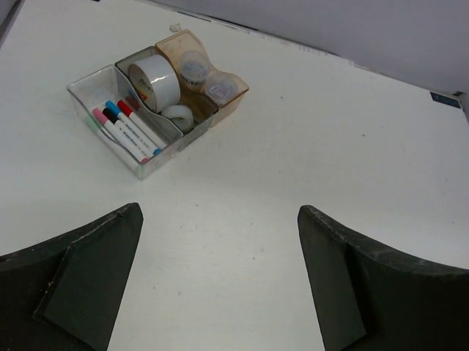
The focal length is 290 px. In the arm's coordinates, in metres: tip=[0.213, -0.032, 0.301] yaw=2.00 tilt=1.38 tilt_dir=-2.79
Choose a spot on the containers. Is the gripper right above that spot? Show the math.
Containers: pixel (82, 93)
Spot straight below the gripper: (156, 282)
Error right in the image ≈ -0.144 m
Error up in the image ≈ 0.253 m
Image right, in the arm's axes = (cos(yaw), sin(yaw)) = (cos(2.00), sin(2.00)) = (-0.416, 0.909)
Image up, in the arm's axes = (-sin(yaw), cos(yaw)) = (-0.909, -0.416)
Move = error right × image right + error up × image up = -0.144 × (-0.416, 0.909) + 0.253 × (-0.909, -0.416) = (-0.170, -0.236) m
Goal = tip + move = (0.213, -0.032) + (-0.170, -0.236) = (0.043, -0.268) m
Distance to move = √((-0.170)² + (-0.236)²) = 0.291 m
Lined up (within 0.02 m)? 0.291 ≥ 0.02, so no
